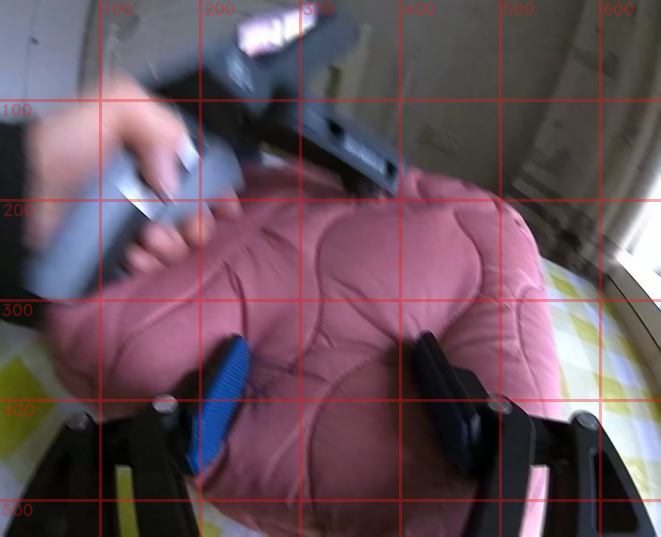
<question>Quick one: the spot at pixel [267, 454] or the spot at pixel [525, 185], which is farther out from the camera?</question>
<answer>the spot at pixel [525, 185]</answer>
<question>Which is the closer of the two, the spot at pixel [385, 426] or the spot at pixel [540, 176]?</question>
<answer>the spot at pixel [385, 426]</answer>
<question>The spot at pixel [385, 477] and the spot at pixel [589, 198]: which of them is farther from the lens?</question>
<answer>the spot at pixel [589, 198]</answer>
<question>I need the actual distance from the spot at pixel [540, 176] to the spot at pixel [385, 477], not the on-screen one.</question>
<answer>about 97.7 cm</answer>
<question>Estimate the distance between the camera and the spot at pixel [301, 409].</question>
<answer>about 10.0 cm</answer>
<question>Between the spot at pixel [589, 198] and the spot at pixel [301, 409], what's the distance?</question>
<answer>about 81.5 cm</answer>
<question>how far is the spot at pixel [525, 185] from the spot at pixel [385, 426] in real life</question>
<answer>about 97.1 cm</answer>
